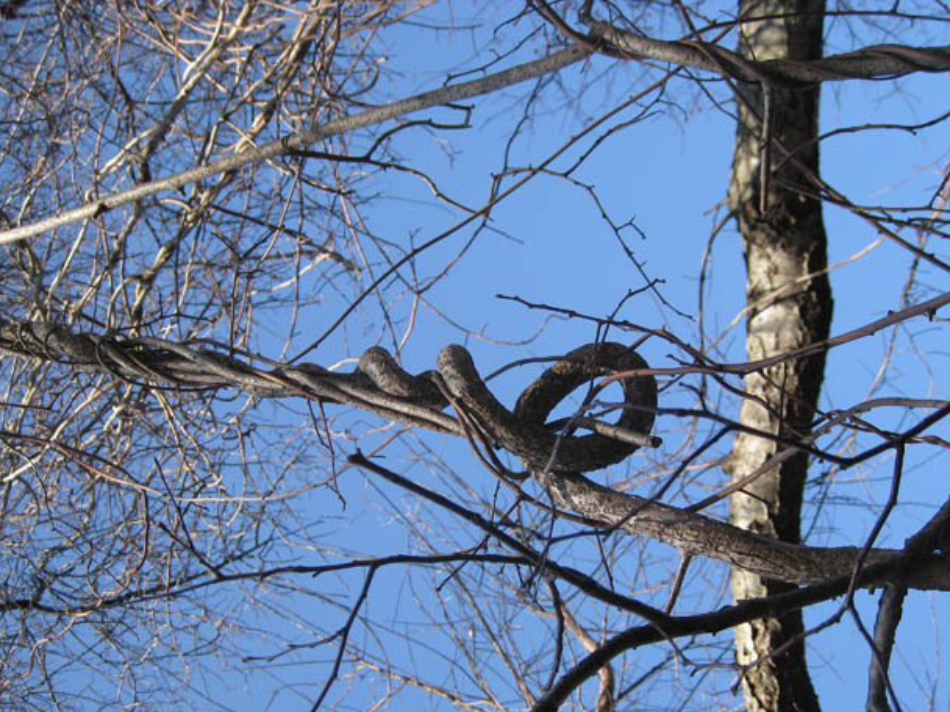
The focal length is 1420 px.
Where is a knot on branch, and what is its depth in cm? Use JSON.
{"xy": [535, 405], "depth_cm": 140.8}
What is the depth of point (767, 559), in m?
1.357
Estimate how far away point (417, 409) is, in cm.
139.2
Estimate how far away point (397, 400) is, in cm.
140.2
